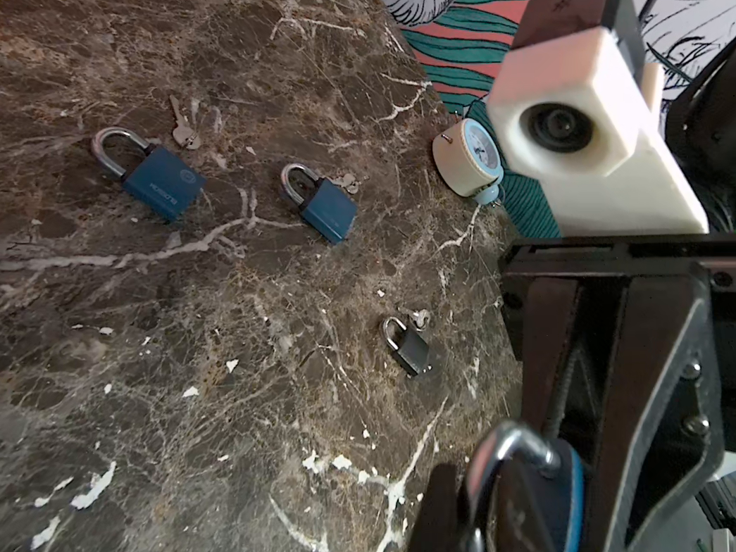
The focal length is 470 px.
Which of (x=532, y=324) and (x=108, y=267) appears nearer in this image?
(x=532, y=324)

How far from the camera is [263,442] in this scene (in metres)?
0.332

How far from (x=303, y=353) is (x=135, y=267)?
0.119 meters

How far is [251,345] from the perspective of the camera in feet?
1.148

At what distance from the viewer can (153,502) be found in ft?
0.944

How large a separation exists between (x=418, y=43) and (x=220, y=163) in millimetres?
483

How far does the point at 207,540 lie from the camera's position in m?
0.296

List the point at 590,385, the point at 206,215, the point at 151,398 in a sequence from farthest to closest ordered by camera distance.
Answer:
the point at 206,215 > the point at 151,398 > the point at 590,385

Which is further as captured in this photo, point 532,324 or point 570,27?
point 532,324

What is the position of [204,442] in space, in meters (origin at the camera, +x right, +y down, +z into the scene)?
(-0.087, 0.086, 0.312)

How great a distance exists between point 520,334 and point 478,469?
0.101m

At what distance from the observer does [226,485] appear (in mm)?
311

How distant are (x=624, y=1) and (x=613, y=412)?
103mm

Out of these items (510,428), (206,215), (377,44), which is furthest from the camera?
(377,44)

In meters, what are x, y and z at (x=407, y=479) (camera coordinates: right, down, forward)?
(0.035, 0.145, 0.391)

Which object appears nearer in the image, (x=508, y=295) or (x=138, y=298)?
(x=508, y=295)

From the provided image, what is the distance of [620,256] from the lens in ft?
0.479

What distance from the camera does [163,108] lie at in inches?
14.68

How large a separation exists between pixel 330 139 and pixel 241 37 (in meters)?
0.113

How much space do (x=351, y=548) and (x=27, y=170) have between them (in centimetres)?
28.5

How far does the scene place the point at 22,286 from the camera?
28.6 centimetres

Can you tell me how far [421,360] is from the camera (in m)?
0.434

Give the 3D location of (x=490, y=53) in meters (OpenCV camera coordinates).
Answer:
(0.187, -0.321, 0.676)
